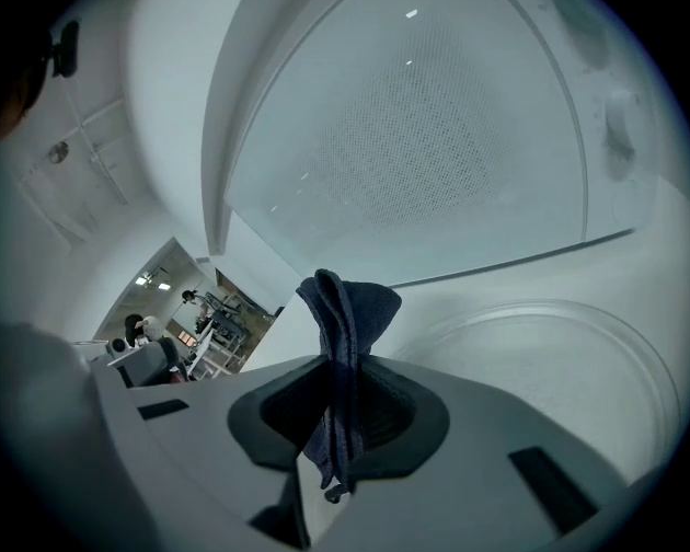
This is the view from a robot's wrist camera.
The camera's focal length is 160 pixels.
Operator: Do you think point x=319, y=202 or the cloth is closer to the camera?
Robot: Going with the cloth.
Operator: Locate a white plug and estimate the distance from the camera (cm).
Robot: I don't see the white plug anywhere in the frame.
